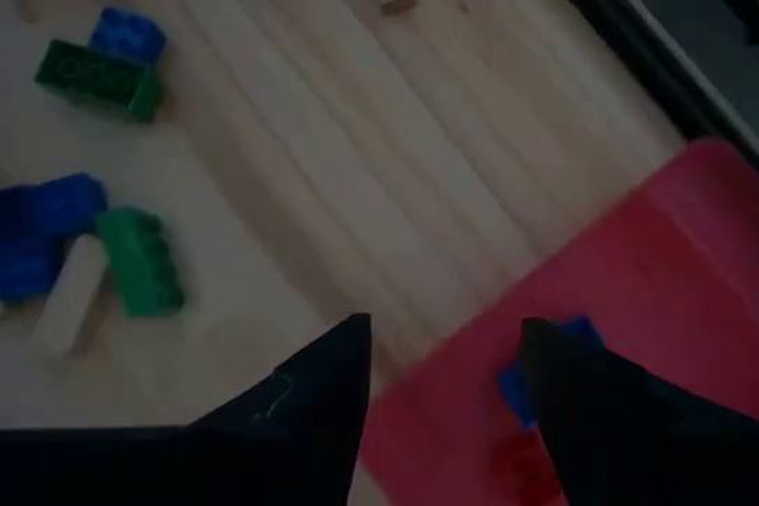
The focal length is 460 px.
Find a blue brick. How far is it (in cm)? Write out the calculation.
Pixel: (27, 260)
Edge pixels: (21, 240), (32, 295)
Size in pixels = sqrt((32 - 21)^2 + (295 - 240)^2) = 56 px
Real size ≈ 3.3 cm
Depth = focal length * real size / size in pixels = 460 * 3.3 / 56 = 27.1 cm
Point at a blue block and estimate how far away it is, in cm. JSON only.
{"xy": [130, 37], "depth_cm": 28.9}
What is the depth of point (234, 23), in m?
0.314
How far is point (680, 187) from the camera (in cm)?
30.2
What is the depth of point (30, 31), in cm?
30.8
